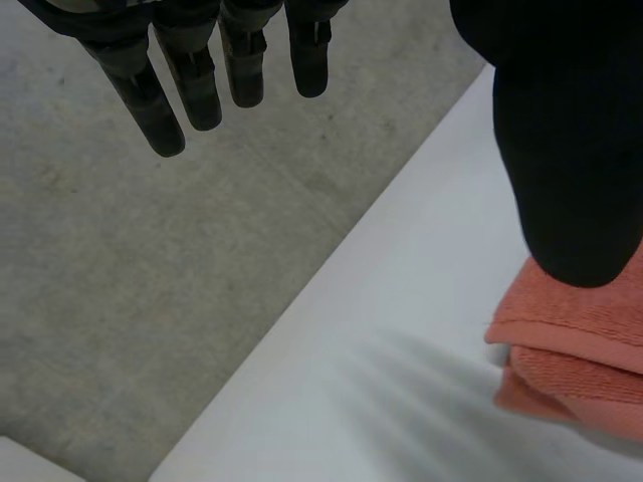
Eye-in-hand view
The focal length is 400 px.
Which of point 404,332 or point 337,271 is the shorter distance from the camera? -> point 404,332
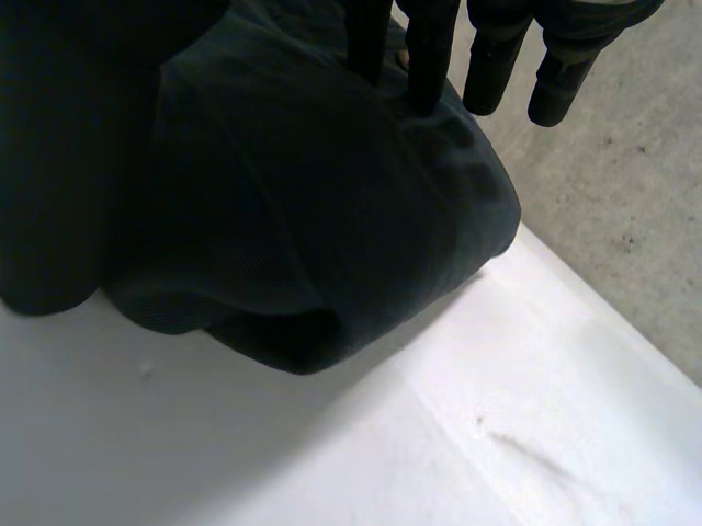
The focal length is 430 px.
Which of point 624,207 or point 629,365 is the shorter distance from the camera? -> point 629,365
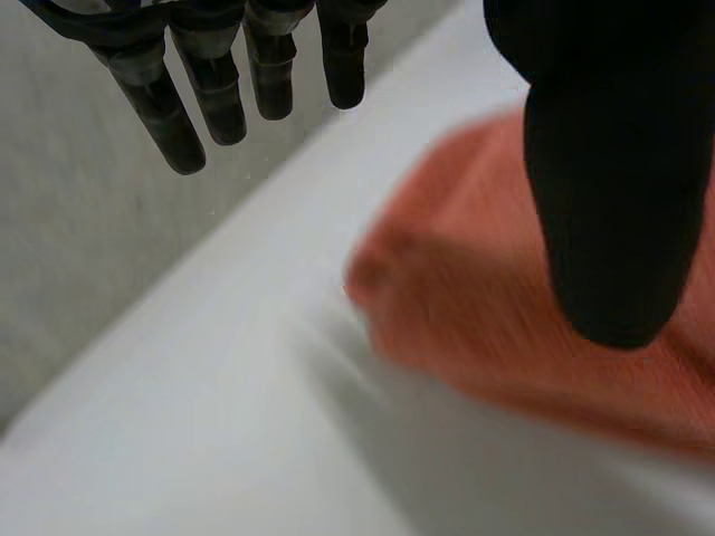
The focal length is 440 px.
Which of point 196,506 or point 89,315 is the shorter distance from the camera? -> point 196,506
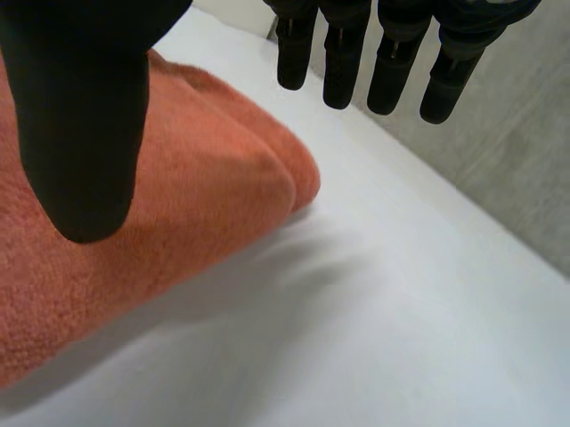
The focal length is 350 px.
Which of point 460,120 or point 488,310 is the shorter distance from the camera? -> point 488,310
